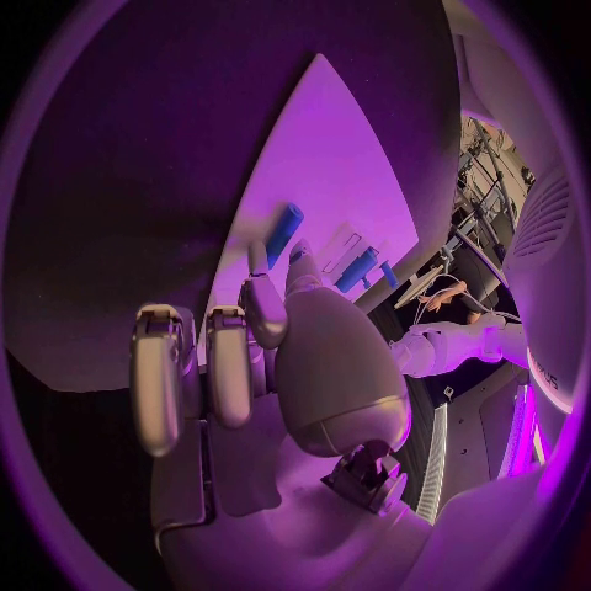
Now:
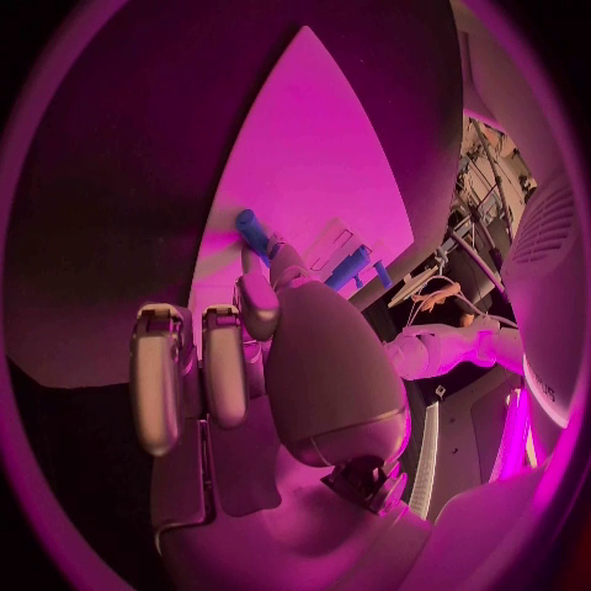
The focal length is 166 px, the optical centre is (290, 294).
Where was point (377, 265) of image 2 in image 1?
[384, 265]
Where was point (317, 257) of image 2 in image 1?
[328, 260]
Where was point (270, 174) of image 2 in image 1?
[288, 185]
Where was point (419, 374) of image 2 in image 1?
[426, 372]
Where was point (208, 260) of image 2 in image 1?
[229, 264]
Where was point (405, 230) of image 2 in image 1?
[410, 231]
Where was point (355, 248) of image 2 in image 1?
[363, 250]
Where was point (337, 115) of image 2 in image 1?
[347, 130]
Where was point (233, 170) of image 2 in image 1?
[256, 182]
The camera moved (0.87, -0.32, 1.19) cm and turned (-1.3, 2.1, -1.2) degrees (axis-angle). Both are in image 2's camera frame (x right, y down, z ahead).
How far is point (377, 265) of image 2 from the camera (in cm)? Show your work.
In image 1: (384, 265)
Lens distortion: too large to triangulate
Estimated depth ≈ 27.8 cm
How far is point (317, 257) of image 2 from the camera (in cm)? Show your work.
In image 1: (328, 260)
Lens distortion: too large to triangulate
Estimated depth ≈ 17.7 cm
